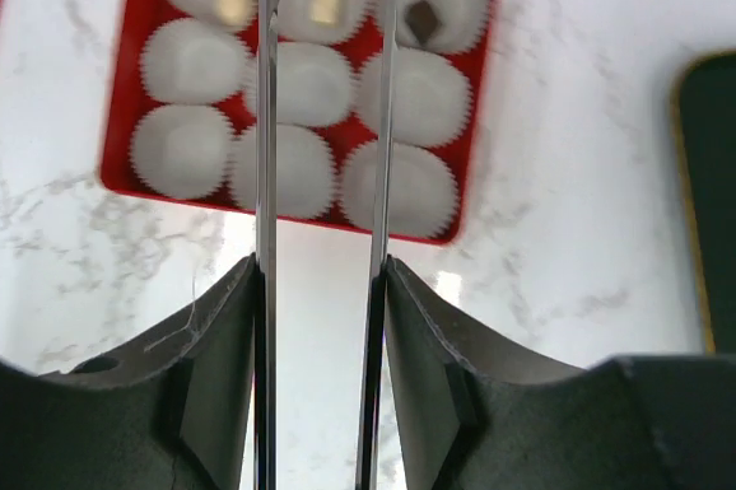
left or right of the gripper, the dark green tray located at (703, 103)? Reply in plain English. right
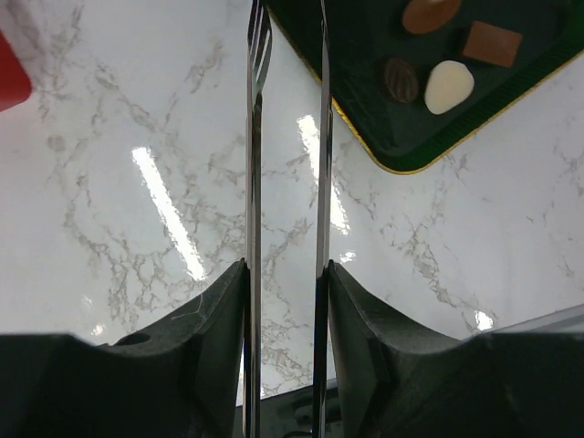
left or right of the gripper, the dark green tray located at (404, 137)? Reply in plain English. right
